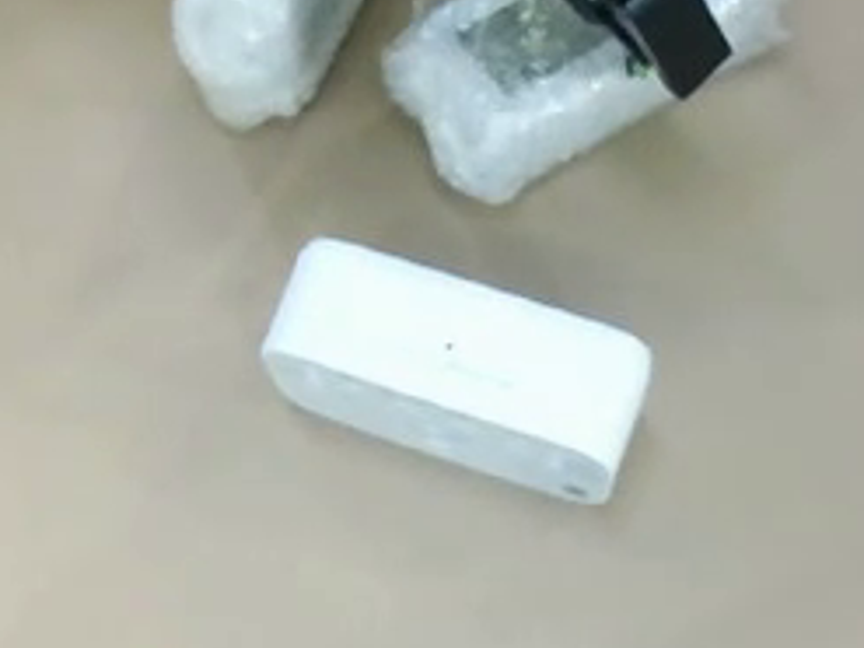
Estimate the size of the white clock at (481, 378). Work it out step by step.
Real size: about 13.4 cm
Opposite edges: (274, 309), (636, 430)
Size in pixels = sqrt((636 - 274)^2 + (430 - 309)^2) = 382 px
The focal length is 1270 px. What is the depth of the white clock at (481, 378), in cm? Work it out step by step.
Depth = focal length * real size / size in pixels = 1270 * 13.4 / 382 = 44.5 cm
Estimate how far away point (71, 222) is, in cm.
53.6
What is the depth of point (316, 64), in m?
0.536
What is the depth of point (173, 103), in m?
0.561
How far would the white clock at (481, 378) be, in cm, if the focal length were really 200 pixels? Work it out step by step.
Depth = focal length * real size / size in pixels = 200 * 13.4 / 382 = 7.0 cm
